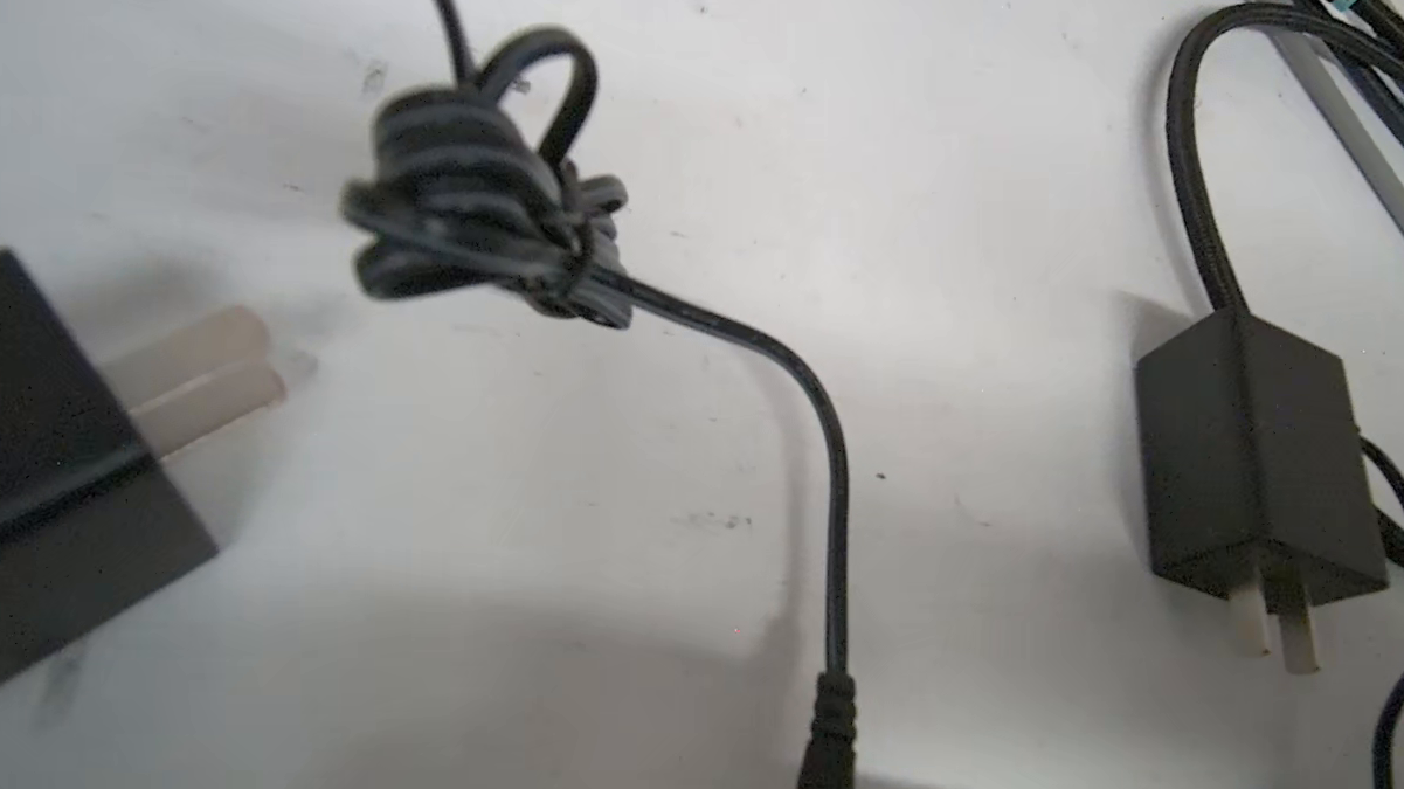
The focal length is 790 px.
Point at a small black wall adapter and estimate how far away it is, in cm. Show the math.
Position in the image: (1259, 493)
Edges: (1148, 513), (1364, 470)
Apparent size = √((1364 − 1148)² + (513 − 470)²) = 220 px
True size ≈ 4.2 cm
Depth = focal length × true size / apparent size = 790 × 4.2 / 220 = 15.1 cm
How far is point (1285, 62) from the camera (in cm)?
27.1
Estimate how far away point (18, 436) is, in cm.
7.0
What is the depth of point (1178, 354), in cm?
16.9
